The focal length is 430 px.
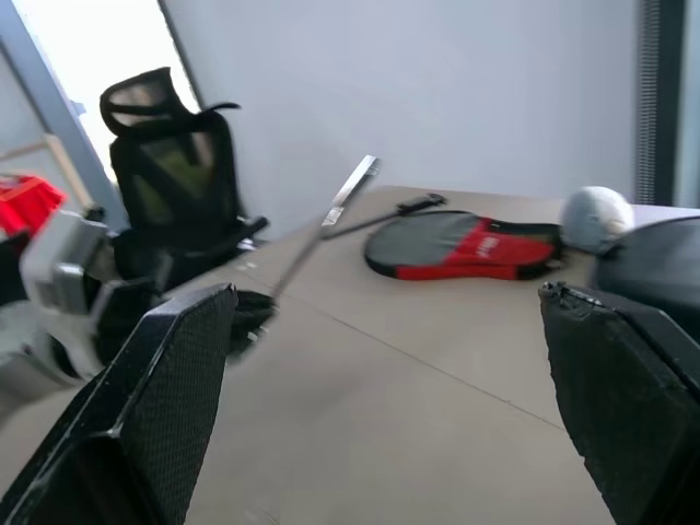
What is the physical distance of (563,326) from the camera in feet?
0.29

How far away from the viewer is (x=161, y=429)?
6.4 centimetres

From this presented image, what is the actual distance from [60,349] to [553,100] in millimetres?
840

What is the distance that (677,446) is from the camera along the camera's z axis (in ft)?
0.19

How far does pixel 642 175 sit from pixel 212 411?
853 millimetres

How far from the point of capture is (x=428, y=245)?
1.841 ft

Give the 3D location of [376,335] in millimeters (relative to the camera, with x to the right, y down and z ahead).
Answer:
(33, 75, 447)

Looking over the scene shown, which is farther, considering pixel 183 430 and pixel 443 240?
pixel 443 240

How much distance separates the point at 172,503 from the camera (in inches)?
2.61

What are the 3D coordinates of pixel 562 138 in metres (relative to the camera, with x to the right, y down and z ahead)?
(0.402, -0.229, 0.793)

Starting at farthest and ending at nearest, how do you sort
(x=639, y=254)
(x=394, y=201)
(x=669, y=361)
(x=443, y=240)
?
(x=394, y=201)
(x=443, y=240)
(x=639, y=254)
(x=669, y=361)

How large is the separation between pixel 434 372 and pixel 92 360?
0.26m

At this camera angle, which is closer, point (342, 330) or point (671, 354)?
point (671, 354)

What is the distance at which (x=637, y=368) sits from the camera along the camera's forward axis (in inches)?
2.58

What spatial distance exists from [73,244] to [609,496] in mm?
261

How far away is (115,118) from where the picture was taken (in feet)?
3.73

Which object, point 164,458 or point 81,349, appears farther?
point 81,349

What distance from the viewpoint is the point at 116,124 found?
114.2 cm

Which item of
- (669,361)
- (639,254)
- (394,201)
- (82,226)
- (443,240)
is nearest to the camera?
(669,361)

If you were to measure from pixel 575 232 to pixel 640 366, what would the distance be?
45.1 centimetres

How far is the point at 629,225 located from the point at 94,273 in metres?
0.47

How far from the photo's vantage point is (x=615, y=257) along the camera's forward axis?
0.41 m

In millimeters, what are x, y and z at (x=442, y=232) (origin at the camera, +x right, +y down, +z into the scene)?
(131, -40, 583)
